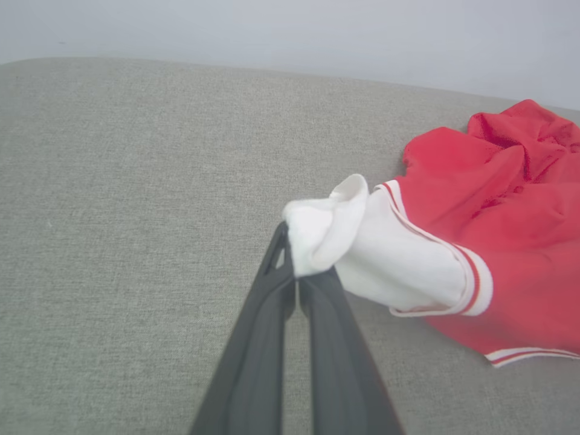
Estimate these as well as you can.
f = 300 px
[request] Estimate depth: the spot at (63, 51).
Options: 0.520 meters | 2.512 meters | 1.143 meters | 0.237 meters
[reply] 0.520 meters
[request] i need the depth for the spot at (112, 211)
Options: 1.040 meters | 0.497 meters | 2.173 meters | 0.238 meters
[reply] 0.238 meters
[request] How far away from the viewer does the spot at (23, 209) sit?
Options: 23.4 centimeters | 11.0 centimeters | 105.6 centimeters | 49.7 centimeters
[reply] 23.4 centimeters
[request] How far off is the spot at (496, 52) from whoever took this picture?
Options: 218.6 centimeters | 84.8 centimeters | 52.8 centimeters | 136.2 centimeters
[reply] 52.8 centimeters
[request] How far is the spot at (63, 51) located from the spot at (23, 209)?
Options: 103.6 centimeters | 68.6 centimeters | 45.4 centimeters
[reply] 45.4 centimeters
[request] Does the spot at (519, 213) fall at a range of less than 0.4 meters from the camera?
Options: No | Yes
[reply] Yes
